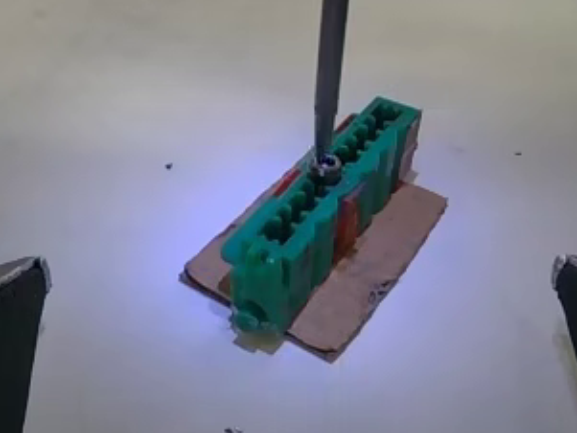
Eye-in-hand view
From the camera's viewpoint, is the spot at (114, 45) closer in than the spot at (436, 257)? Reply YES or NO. NO
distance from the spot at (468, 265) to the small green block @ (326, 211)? 1.1 in
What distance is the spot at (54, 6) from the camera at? 7.1 in
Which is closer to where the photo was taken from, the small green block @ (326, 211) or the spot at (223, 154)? the small green block @ (326, 211)
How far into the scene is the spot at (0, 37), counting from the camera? 6.6 in
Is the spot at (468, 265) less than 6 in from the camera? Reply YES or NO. YES
